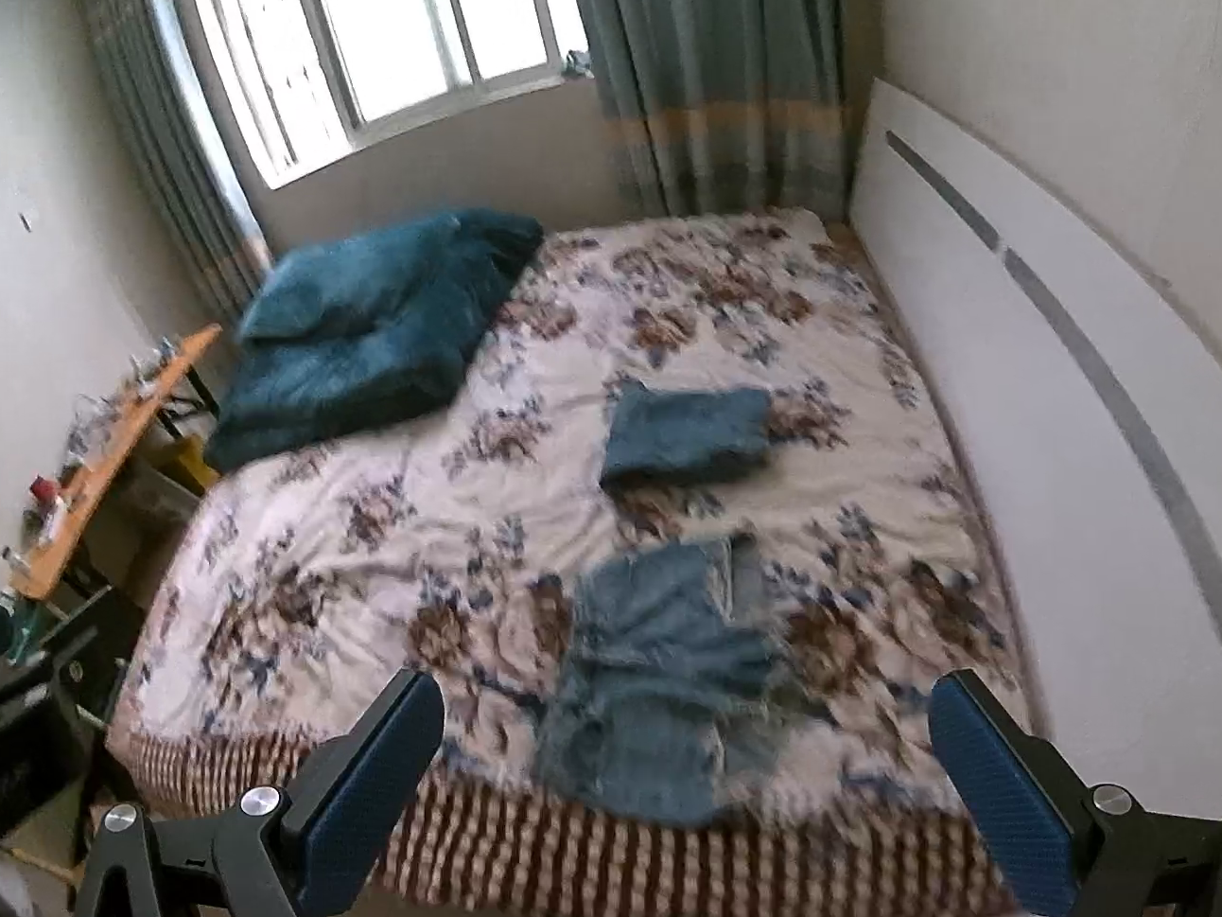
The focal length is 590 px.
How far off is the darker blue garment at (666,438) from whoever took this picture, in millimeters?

1039

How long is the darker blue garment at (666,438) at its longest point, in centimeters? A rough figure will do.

29

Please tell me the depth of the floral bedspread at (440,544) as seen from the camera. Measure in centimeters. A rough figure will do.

102

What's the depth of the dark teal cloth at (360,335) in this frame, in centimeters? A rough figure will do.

132

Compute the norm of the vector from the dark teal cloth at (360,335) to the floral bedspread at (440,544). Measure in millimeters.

717

